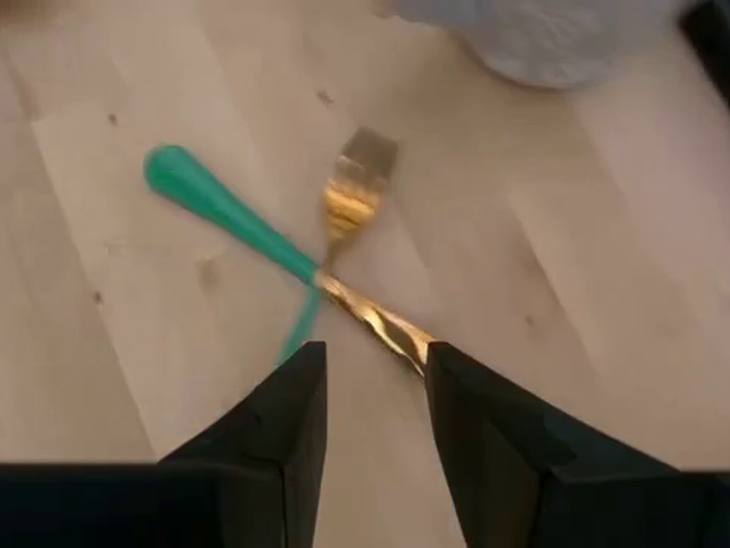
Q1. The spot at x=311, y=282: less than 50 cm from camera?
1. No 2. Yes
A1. 2

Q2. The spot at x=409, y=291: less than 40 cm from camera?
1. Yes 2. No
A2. 1

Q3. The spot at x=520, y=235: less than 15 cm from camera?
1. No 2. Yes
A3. 1

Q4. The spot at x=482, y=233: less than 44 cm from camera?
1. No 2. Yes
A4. 2

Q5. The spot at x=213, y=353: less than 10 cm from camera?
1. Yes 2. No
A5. 2

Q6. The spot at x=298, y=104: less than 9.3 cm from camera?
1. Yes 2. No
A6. 2

